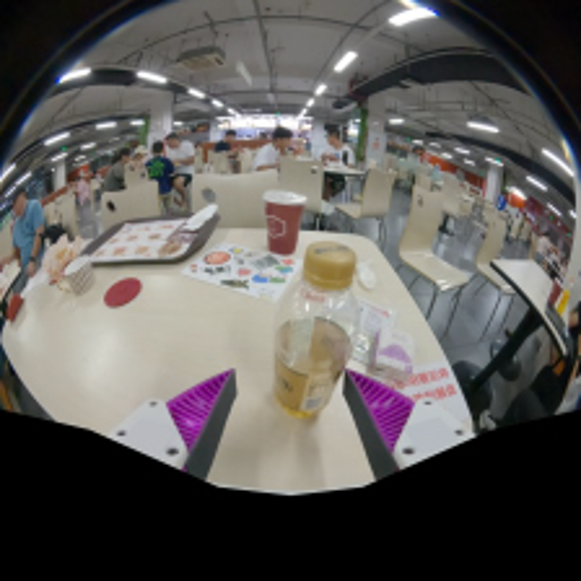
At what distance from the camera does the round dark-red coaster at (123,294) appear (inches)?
Around 13 in

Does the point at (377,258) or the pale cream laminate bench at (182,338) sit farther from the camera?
The point at (377,258)

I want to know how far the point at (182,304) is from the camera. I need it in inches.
Around 13 in

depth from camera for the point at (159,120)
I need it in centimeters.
Around 448 cm

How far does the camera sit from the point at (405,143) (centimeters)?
Around 553 cm

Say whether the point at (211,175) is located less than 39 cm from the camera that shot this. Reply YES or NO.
NO

